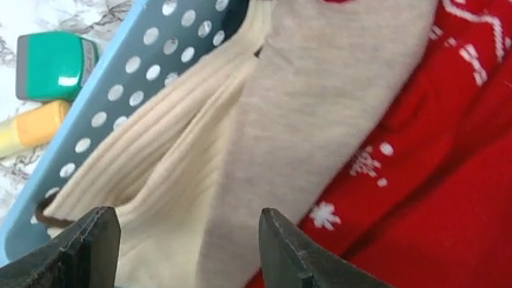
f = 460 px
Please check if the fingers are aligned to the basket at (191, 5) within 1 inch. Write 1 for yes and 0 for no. 1
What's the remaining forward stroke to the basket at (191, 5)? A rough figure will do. 4 inches.
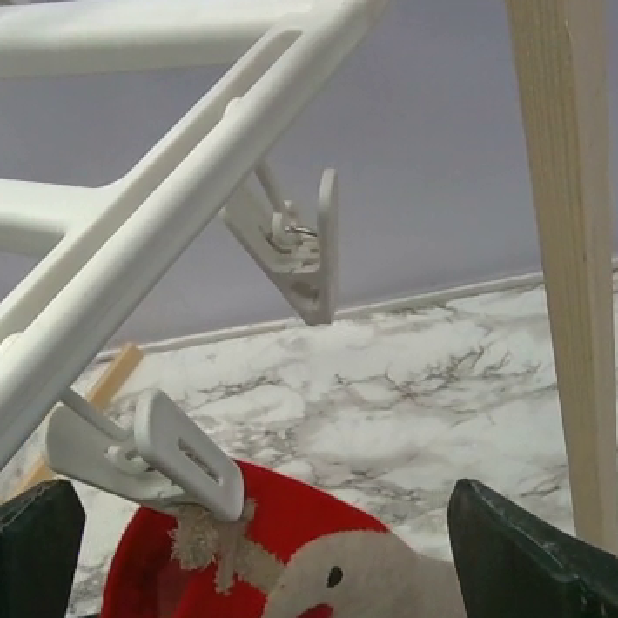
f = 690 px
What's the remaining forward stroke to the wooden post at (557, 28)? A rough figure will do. 2 inches.
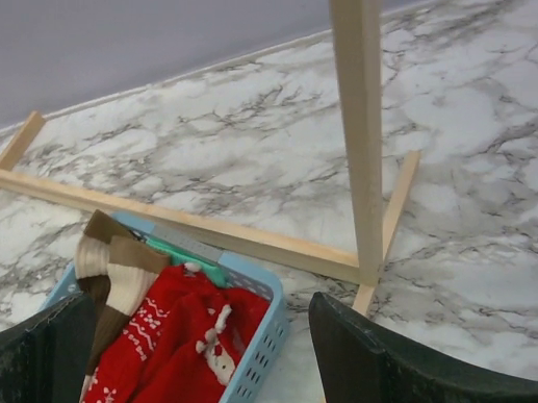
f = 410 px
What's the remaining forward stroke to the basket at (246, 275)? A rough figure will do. 5 inches.
